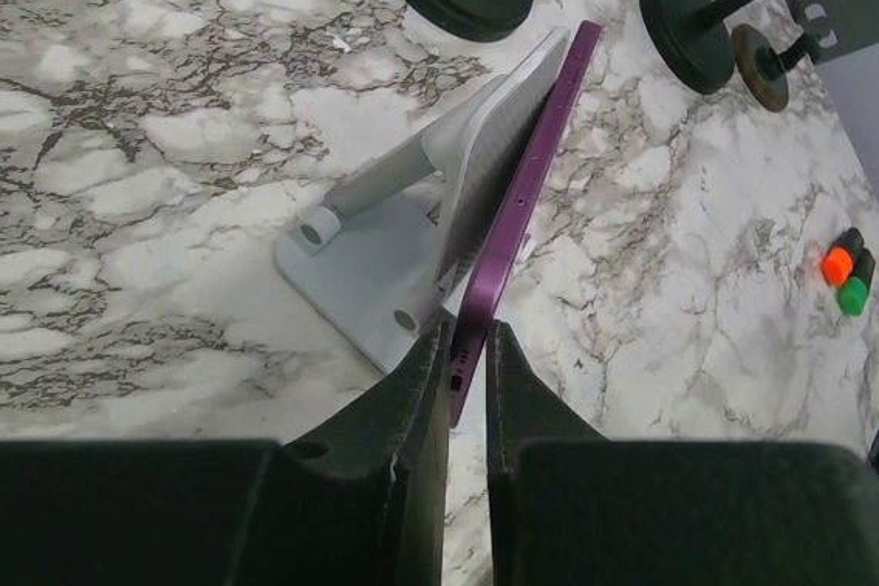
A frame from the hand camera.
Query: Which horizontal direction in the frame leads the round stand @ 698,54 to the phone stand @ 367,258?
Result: left
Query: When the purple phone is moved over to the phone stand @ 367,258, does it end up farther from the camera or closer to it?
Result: farther
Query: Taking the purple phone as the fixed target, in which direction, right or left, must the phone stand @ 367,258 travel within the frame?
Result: right
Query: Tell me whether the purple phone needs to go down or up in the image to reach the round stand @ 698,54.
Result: up
